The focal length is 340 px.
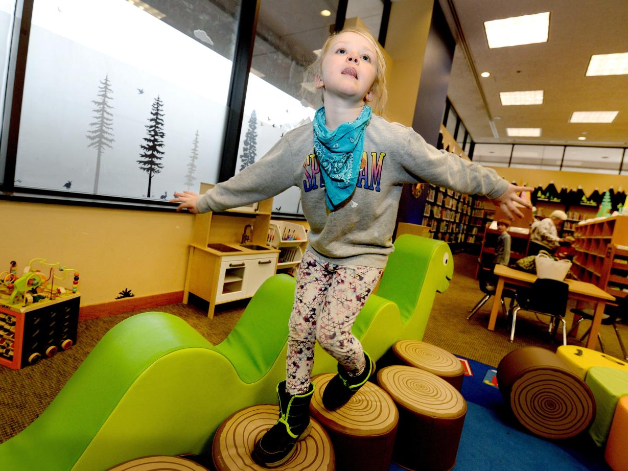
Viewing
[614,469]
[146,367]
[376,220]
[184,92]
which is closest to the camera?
[146,367]

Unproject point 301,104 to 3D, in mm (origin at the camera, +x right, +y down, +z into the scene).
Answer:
(-164, -1689, 4458)

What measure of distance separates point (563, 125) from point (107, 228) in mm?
10743

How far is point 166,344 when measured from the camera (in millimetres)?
1044

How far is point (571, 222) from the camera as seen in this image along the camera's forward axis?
36.3ft

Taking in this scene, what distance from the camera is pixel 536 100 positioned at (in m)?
7.76

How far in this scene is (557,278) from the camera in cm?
344

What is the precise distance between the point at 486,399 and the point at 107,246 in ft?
9.48

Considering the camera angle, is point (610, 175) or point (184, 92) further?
point (610, 175)

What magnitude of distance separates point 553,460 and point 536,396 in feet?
0.98

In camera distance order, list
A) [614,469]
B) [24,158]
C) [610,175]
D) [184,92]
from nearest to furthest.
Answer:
[614,469] → [24,158] → [184,92] → [610,175]

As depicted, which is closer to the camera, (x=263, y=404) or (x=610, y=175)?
(x=263, y=404)

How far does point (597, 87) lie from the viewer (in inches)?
262

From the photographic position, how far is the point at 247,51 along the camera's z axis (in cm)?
339

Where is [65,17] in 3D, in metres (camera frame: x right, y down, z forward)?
(-1.64, -1.44, 2.28)

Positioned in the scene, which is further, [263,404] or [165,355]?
[263,404]

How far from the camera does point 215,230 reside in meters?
3.48

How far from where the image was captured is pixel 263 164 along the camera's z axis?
46.7 inches

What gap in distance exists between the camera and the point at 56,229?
2.32 metres

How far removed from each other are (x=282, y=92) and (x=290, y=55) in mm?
475

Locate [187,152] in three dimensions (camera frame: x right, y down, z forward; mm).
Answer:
(-1180, -769, 3214)

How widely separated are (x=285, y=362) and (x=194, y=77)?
2787 mm

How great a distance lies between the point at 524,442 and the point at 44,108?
3.53 meters
